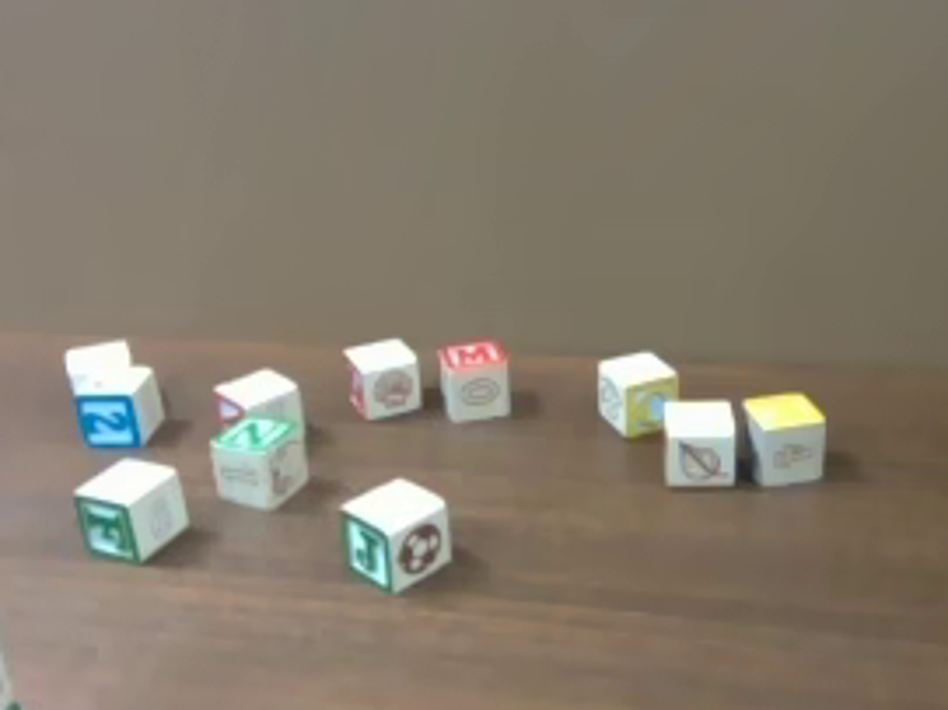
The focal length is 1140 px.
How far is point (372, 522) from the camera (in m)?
0.439
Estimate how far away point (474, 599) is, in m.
0.438
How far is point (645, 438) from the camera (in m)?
0.557
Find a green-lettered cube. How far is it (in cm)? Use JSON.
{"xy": [257, 449], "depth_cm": 49.4}
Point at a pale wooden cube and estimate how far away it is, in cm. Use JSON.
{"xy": [397, 515], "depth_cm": 44.3}
